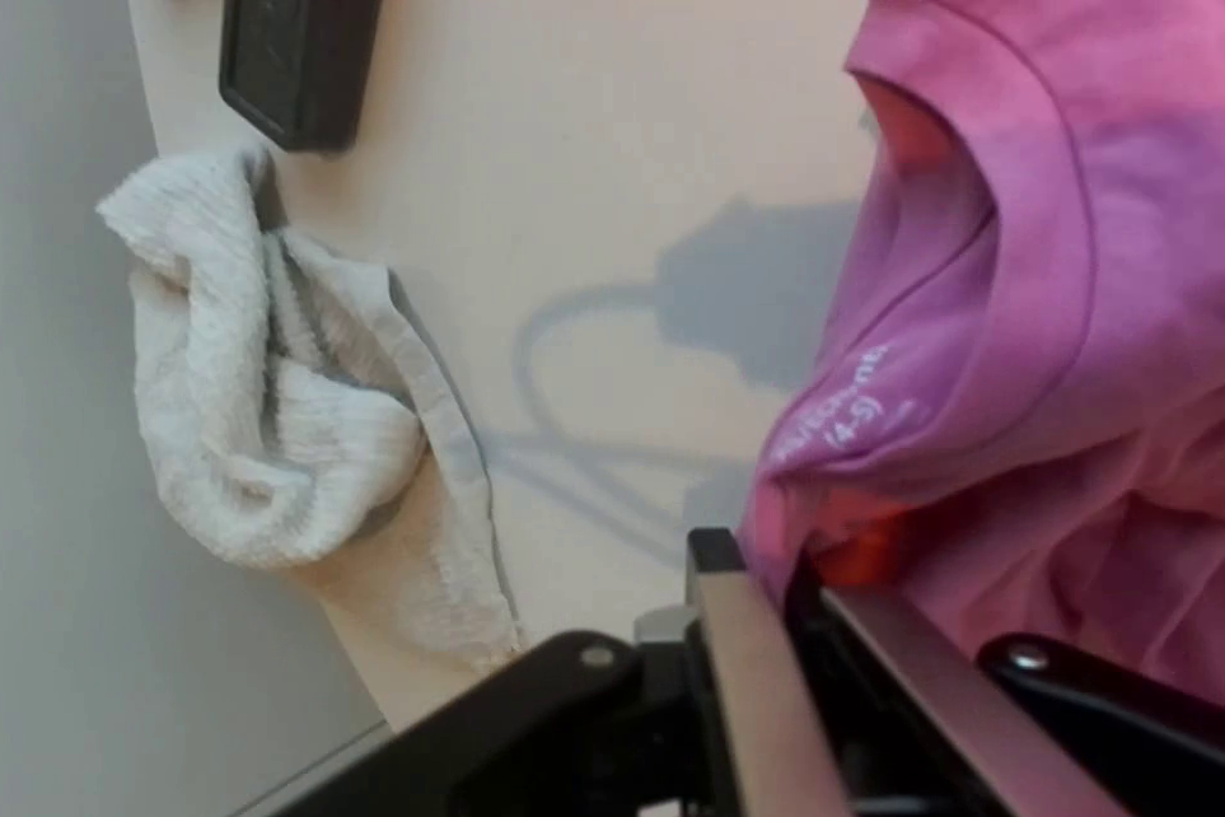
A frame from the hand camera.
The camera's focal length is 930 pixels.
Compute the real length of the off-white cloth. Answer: 205 millimetres
